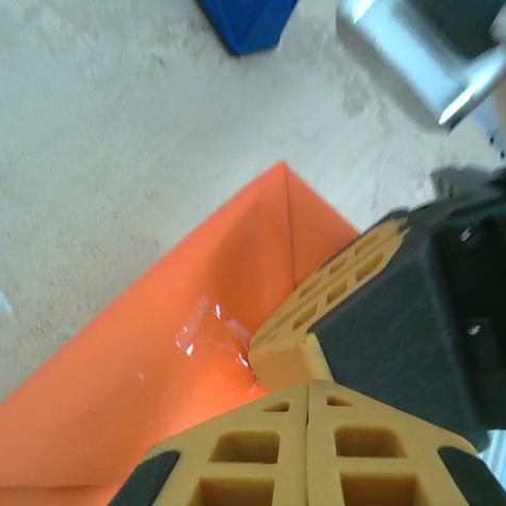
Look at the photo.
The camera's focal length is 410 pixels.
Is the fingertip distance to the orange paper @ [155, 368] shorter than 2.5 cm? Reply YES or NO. NO
